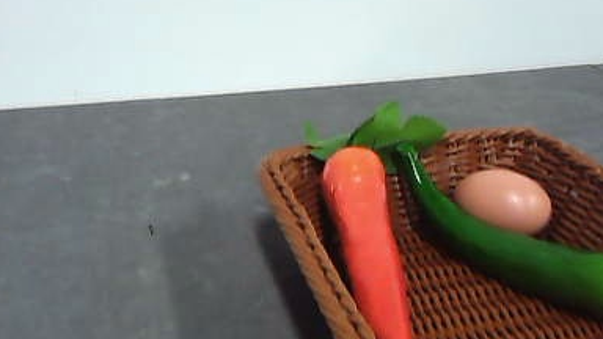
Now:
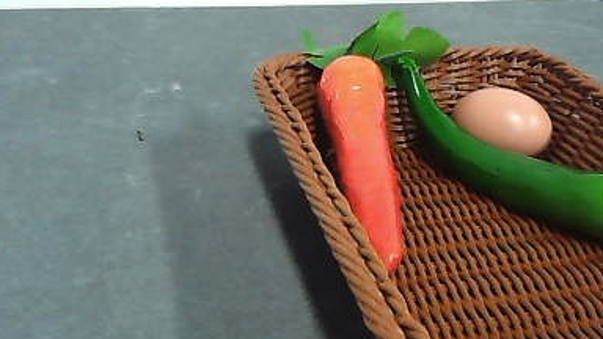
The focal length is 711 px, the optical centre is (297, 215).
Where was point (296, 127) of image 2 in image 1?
[301, 224]
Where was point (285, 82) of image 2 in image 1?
[289, 175]
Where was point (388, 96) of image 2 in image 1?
[390, 182]
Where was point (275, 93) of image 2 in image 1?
[280, 188]
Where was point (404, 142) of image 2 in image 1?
[408, 224]
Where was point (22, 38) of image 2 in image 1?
[37, 136]
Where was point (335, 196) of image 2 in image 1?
[341, 295]
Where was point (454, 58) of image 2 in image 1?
[452, 142]
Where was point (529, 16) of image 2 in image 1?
[525, 87]
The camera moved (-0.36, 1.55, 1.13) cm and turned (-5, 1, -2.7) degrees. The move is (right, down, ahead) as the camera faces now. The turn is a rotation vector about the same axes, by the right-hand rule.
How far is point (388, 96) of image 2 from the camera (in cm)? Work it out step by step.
Same point in image 1: (390, 182)
Lens distortion: small
Without the rotation = (390, 182) rotated by (5, -1, 2.7) degrees = (381, 124)
Disparity in y = 124 - 96 = 28 px
Pixels from centre = 124 - 215 = -91 px
Depth = (focal length * move down - pixels from centre * move ahead) / disparity = (711 * 1.55 - (-91) * 1.13) / 28 = (1102.05 - (-102.83)) / 28 = 1204.88 / 28 = 43.0 cm
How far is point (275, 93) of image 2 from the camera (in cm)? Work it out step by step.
Same point in image 1: (280, 188)
Lens distortion: small
Without the rotation = (280, 188) rotated by (5, -1, 2.7) degrees = (270, 124)
Disparity in y = 124 - 93 = 31 px
Pixels from centre = 124 - 215 = -91 px
Depth = (focal length * move down - pixels from centre * move ahead) / disparity = (711 * 1.55 - (-91) * 1.13) / 31 = (1102.05 - (-102.83)) / 31 = 1204.88 / 31 = 38.9 cm
